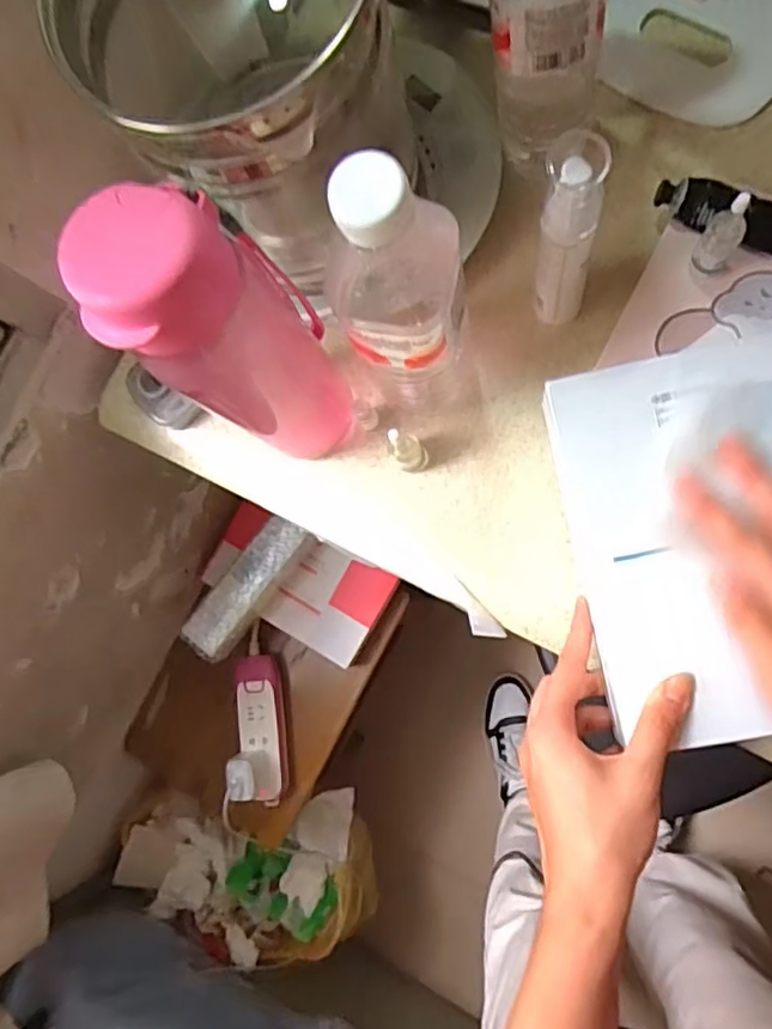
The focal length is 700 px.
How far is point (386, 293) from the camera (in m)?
0.35
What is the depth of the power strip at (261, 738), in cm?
84.4
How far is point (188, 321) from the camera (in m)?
0.34
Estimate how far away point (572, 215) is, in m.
0.38
